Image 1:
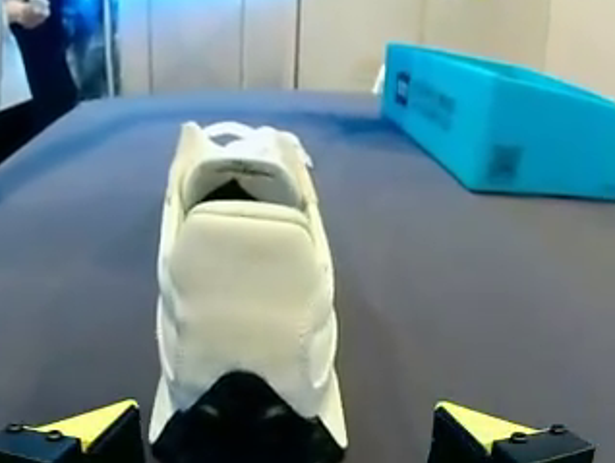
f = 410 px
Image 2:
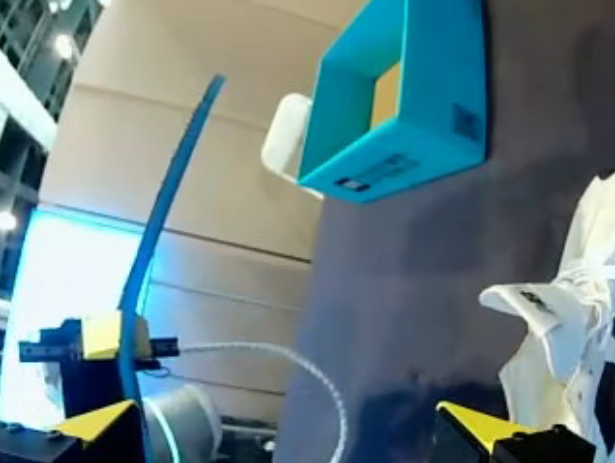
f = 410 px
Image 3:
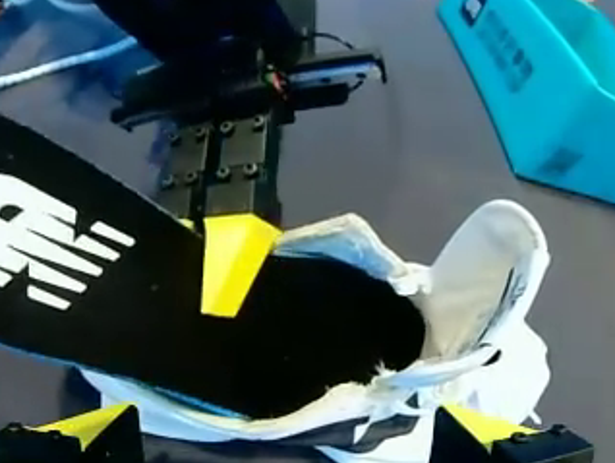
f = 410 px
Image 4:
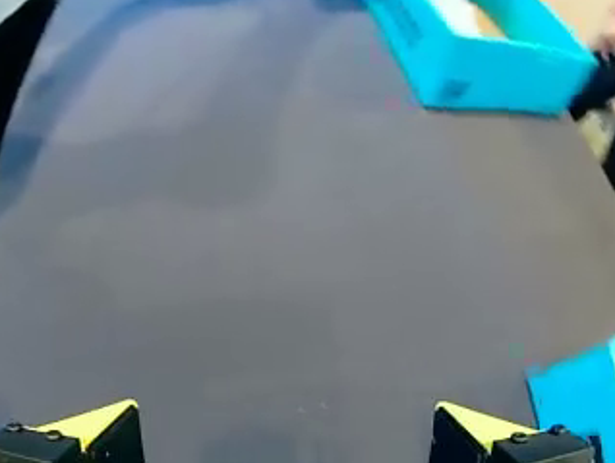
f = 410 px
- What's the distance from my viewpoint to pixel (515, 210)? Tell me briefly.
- The photo places pixel (515, 210) at a depth of 20.0 inches.
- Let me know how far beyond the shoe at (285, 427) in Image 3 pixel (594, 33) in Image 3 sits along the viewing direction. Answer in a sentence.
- Depth-wise, pixel (594, 33) in Image 3 exceeds the shoe at (285, 427) in Image 3 by 15.8 inches.
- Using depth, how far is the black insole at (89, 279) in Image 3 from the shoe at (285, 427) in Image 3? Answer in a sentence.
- From the black insole at (89, 279) in Image 3 to the shoe at (285, 427) in Image 3 it is 3.5 inches.
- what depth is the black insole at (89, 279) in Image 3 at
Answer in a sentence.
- The black insole at (89, 279) in Image 3 lies at roughly 3.9 inches from the camera.
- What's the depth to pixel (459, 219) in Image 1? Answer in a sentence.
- The photo places pixel (459, 219) in Image 1 at a depth of 15.2 inches.
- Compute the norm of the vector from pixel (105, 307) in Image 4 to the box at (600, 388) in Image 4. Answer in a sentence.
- The estimated distance from the box at (600, 388) in Image 4 to pixel (105, 307) in Image 4 is 19.7 inches.
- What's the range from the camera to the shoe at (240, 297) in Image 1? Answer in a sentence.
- The shoe at (240, 297) in Image 1 appears at a camera distance of 4.6 inches.
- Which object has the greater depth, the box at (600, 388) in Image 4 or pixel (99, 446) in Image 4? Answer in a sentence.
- Looking at the box at (600, 388) in Image 4 and pixel (99, 446) in Image 4, the one further back is the box at (600, 388) in Image 4.
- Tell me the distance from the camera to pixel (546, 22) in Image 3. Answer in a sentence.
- In camera coordinates, pixel (546, 22) in Image 3 has a depth of 13.3 inches.
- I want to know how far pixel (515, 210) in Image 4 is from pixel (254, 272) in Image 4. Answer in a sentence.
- The straight-line distance between pixel (515, 210) in Image 4 and pixel (254, 272) in Image 4 is 14.2 inches.
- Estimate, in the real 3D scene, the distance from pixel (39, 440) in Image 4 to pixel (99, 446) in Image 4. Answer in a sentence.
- distance from pixel (39, 440) in Image 4 to pixel (99, 446) in Image 4 is roughly 0.7 inches
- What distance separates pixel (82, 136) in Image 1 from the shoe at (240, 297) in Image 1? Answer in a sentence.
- Taking depth into account, pixel (82, 136) in Image 1 and the shoe at (240, 297) in Image 1 are 24.5 inches apart.
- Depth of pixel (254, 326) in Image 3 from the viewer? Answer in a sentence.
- The range from the camera to pixel (254, 326) in Image 3 is 6.2 inches.
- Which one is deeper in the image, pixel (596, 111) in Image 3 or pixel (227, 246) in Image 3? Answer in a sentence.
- Given pixel (227, 246) in Image 3 and pixel (596, 111) in Image 3, the farther one from the lens is pixel (596, 111) in Image 3.
